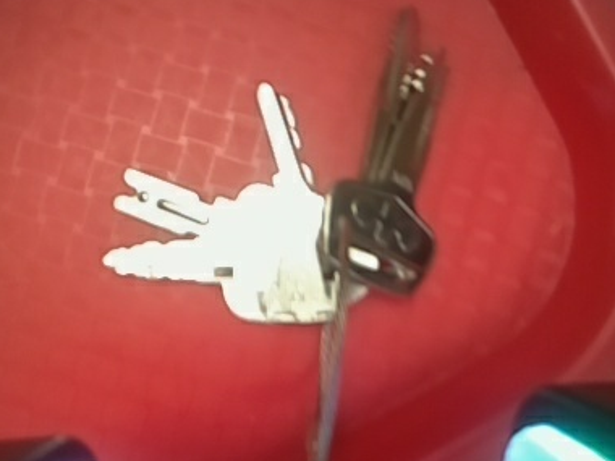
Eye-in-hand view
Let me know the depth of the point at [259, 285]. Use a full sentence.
In camera coordinates, the point at [259, 285] has a depth of 112 mm.

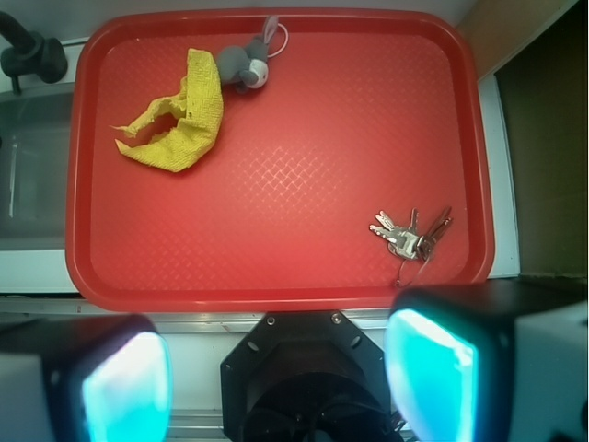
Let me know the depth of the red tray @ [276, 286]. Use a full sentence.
In camera coordinates, the red tray @ [276, 286] has a depth of 290 mm.

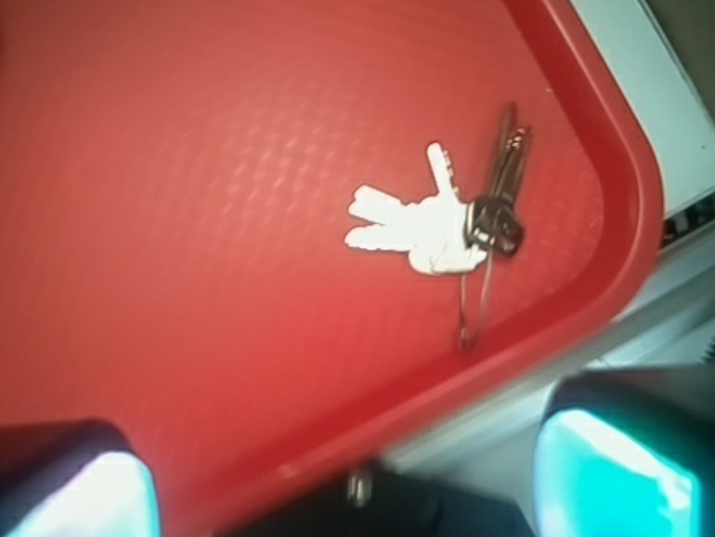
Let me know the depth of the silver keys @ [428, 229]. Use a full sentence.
In camera coordinates, the silver keys @ [428, 229] has a depth of 211 mm.

